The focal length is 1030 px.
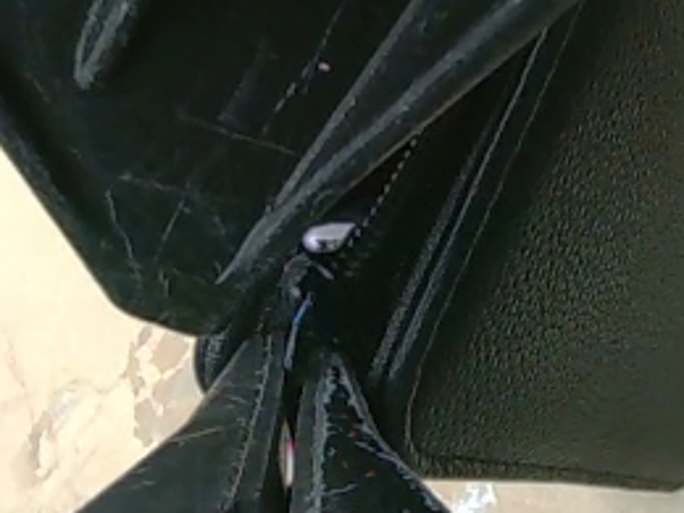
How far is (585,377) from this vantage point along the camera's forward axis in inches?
7.74

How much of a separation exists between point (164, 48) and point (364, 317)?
63mm

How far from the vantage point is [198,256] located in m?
0.107

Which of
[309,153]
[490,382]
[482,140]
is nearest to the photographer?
[309,153]

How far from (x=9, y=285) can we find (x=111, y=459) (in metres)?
0.121

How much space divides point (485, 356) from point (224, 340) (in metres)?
0.042

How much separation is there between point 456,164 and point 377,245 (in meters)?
0.016

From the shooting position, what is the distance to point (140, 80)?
91mm

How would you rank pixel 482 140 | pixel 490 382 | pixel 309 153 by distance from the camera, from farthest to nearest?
1. pixel 490 382
2. pixel 482 140
3. pixel 309 153

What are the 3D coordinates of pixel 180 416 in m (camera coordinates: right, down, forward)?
(-0.068, 0.067, 0.434)

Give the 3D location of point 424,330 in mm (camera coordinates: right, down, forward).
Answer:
(12, 10, 144)

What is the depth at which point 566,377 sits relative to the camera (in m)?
0.189

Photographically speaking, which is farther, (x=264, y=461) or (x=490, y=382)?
(x=490, y=382)

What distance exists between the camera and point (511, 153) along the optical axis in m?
0.143

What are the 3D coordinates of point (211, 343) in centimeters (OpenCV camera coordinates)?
(-1.8, 1.2, 14.7)

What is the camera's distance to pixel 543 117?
5.73 inches

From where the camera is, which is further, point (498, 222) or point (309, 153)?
point (498, 222)

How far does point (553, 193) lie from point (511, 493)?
8.29 inches

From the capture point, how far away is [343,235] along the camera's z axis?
14.1 cm

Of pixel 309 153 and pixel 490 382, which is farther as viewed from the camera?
pixel 490 382

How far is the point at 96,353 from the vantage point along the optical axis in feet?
1.547

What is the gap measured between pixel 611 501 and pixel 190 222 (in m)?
0.258

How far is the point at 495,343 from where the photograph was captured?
161 millimetres
